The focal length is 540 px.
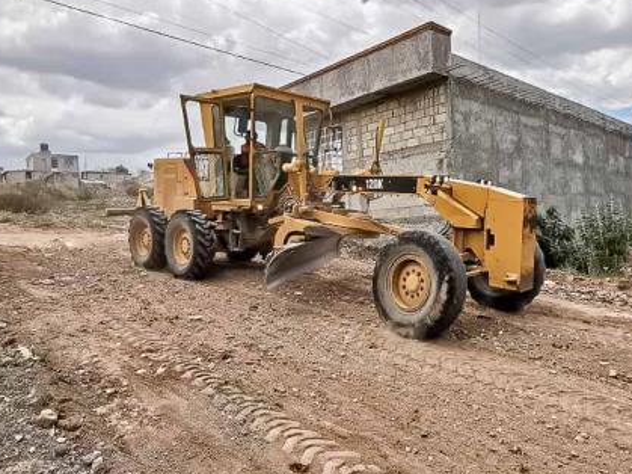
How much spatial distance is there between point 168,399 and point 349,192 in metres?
3.49

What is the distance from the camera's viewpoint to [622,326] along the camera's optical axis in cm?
509

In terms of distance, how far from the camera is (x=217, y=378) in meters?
4.04

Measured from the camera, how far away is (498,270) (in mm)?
5039

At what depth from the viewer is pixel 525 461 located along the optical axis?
2664 mm

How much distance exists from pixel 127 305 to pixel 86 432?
10.6ft

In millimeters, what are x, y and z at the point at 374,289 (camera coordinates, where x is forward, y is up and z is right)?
(5366, -518, 604)

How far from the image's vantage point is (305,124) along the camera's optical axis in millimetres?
7814

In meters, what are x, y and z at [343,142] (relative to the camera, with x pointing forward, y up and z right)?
(13.19, 2.30, 0.71)

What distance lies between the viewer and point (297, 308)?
20.4ft

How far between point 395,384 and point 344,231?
2794 millimetres

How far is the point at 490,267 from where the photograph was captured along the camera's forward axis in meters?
5.11

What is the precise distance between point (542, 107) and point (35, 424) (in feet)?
38.4

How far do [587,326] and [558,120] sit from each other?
880 cm

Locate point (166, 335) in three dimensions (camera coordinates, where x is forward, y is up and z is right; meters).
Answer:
(5.20, -0.90, -1.32)

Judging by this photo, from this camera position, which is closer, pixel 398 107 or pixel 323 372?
pixel 323 372

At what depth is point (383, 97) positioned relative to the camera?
11.4 m

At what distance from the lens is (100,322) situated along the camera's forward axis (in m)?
5.67

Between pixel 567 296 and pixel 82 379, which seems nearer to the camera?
pixel 82 379

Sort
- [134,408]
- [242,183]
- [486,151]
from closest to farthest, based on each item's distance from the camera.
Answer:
[134,408] < [242,183] < [486,151]

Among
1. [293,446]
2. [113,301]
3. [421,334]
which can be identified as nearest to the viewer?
[293,446]

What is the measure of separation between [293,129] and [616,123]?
38.0 ft

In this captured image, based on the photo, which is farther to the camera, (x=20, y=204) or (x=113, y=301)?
(x=20, y=204)
